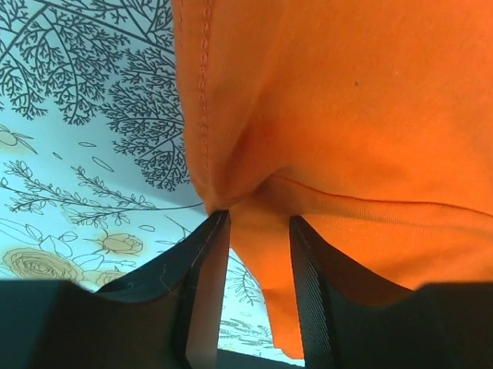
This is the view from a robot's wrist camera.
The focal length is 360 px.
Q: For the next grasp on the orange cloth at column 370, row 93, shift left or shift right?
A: Right.
